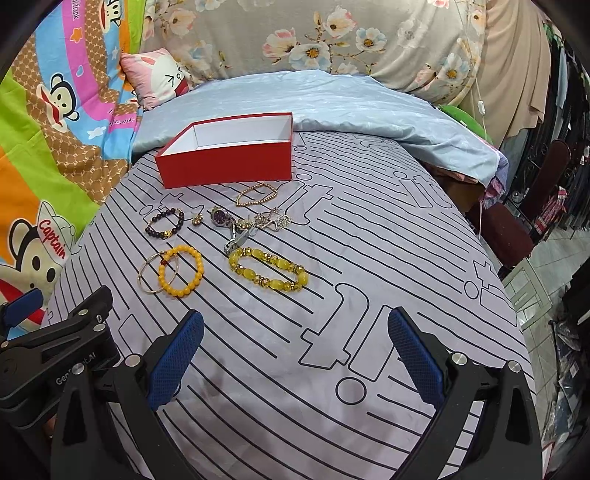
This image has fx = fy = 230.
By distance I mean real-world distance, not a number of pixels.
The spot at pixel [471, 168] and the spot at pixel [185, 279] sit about 738 mm from each other.
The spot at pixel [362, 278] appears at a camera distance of 235 mm.
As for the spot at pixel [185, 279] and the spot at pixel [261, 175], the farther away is the spot at pixel [261, 175].
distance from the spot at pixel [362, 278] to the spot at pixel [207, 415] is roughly 201 mm
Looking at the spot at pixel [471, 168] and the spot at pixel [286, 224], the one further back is the spot at pixel [471, 168].
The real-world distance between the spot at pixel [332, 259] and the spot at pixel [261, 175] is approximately 182 mm.
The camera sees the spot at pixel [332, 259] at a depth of 252 mm.
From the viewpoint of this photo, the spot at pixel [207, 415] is 141 mm away.
